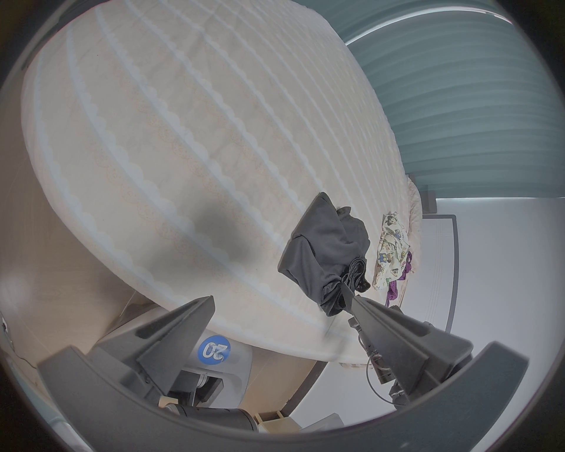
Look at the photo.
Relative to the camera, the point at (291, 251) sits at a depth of 245 millimetres.
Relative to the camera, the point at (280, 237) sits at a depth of 246 millimetres.
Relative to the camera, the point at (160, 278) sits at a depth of 141 millimetres.
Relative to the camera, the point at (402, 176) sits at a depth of 920 millimetres.
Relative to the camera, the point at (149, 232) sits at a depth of 134 millimetres.
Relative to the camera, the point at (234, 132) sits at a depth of 195 millimetres.
